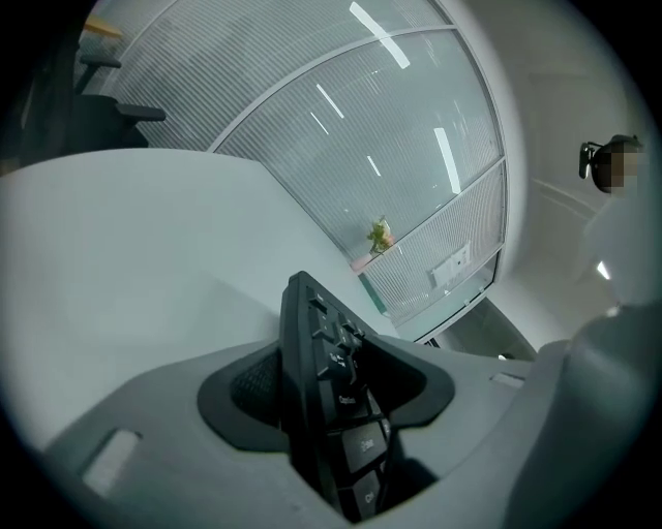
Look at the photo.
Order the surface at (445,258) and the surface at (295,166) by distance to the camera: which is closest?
the surface at (295,166)

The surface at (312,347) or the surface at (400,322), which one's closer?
the surface at (312,347)

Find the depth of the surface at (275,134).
~22.4 inches

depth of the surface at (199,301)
~3.8 inches

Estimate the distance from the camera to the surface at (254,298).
~5.9 inches

